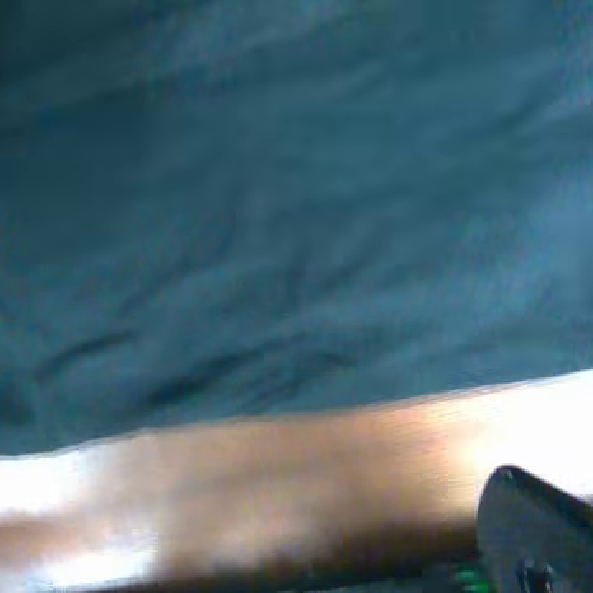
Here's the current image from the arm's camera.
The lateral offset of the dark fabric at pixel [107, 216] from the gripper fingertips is 3.0 inches to the left.
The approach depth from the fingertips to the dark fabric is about 9.3 inches.
